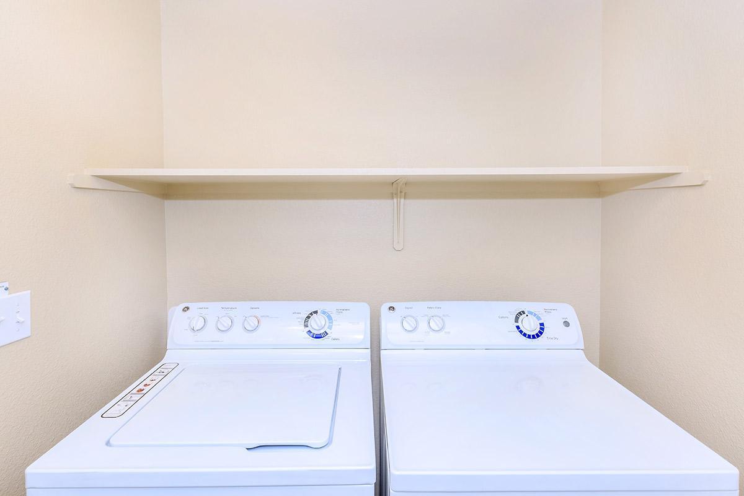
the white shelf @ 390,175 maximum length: 1.72m
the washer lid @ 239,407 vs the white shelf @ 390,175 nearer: The washer lid
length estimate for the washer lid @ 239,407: 0.50m
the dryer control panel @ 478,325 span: 0.58m
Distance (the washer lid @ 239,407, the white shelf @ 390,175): 0.70m
